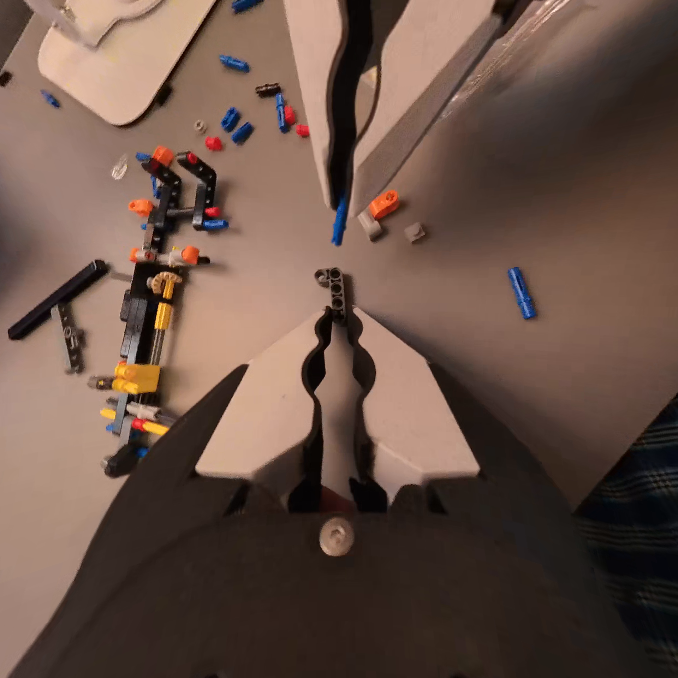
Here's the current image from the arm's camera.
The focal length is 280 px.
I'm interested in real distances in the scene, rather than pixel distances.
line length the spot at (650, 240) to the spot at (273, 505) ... 176 mm
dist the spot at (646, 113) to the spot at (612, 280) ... 77 mm
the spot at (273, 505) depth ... 57 mm
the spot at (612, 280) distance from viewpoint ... 123 mm
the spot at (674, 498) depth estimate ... 118 mm
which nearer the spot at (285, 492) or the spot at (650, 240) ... the spot at (285, 492)
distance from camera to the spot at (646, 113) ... 126 mm
